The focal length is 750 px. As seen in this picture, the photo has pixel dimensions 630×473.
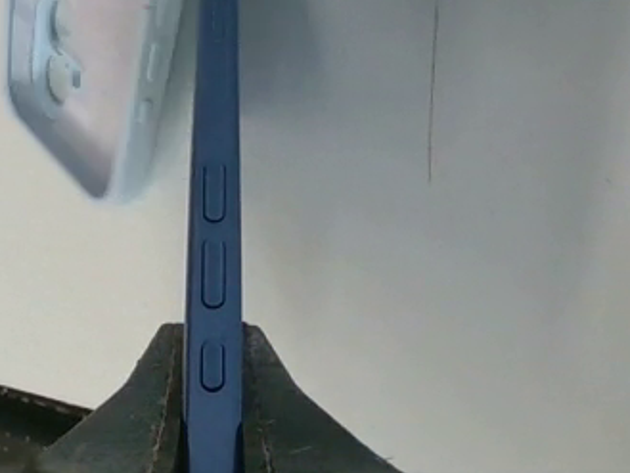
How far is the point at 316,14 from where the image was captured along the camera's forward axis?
19.3cm

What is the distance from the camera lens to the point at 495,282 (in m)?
0.19

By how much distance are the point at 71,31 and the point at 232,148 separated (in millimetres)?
126

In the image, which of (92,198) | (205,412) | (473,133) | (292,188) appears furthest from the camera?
(92,198)

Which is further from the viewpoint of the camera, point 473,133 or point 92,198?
point 92,198

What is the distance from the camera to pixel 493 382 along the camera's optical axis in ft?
0.66

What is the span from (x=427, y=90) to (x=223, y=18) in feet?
0.21

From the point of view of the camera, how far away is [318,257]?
213 millimetres

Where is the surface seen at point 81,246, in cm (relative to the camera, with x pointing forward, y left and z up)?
(25.4, 8.2, -0.3)

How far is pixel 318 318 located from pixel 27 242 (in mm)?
119

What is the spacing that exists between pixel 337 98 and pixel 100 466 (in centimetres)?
13.8

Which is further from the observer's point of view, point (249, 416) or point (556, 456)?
point (556, 456)

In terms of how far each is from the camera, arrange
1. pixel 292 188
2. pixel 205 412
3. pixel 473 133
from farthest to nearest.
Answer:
pixel 292 188 > pixel 473 133 > pixel 205 412

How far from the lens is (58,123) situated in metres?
0.24

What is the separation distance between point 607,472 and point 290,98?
0.408ft

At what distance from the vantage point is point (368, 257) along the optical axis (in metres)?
0.21

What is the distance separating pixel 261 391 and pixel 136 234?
0.480ft

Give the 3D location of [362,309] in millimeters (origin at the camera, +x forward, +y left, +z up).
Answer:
(211, -13, -20)

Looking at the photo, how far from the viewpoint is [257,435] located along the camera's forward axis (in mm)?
90

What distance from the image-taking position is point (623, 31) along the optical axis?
0.17 metres

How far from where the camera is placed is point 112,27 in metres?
0.22

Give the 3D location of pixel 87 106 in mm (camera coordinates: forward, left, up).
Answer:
(230, 72, 41)

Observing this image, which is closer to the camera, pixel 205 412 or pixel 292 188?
pixel 205 412
